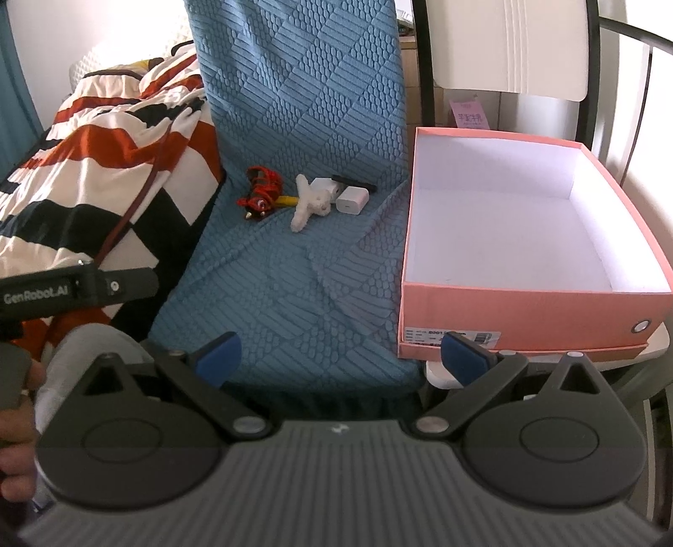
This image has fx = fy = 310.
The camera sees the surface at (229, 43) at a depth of 405 millimeters.
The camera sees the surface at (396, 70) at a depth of 404 millimeters.
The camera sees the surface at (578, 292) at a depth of 193 millimeters.
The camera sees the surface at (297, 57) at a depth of 413 millimeters.
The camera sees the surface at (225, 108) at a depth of 480 millimeters.
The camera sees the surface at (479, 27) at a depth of 338 millimeters.
